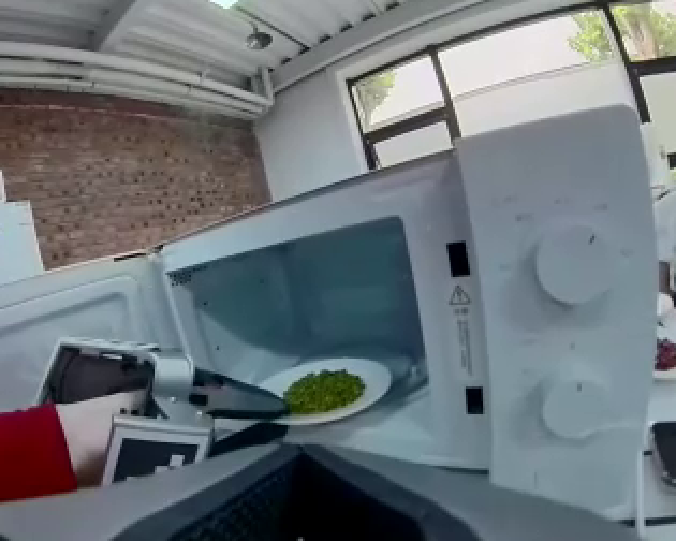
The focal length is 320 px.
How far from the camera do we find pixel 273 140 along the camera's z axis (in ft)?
10.352

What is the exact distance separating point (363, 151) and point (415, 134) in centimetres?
49.3

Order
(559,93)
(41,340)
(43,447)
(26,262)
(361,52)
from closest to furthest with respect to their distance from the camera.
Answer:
(43,447) → (41,340) → (26,262) → (559,93) → (361,52)

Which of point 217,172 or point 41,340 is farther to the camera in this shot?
point 217,172

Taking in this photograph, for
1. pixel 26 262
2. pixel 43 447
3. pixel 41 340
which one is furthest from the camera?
pixel 26 262

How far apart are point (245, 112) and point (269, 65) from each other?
51.2cm

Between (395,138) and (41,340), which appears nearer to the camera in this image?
(41,340)

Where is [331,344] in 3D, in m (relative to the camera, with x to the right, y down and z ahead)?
(-0.009, 0.119, 0.511)

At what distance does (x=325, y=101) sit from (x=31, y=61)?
7.657 ft

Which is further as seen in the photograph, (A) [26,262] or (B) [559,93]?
(B) [559,93]

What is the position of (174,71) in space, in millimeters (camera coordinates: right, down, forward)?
(-1171, -1492, 2019)

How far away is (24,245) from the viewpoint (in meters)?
0.962

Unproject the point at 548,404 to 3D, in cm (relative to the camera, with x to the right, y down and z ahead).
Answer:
(10.4, 6.4, 13.9)

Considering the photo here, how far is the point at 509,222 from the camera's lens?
0.141 m

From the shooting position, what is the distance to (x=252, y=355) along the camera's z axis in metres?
0.437

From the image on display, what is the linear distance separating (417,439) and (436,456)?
0.064 ft

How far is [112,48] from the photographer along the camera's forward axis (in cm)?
158.4

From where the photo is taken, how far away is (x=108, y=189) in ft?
5.917

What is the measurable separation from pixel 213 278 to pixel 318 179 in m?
2.815

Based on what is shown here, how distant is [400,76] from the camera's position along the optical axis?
275.0cm

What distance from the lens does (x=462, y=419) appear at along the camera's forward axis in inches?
7.98

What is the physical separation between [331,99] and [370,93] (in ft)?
1.274

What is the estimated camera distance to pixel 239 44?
230.8 cm
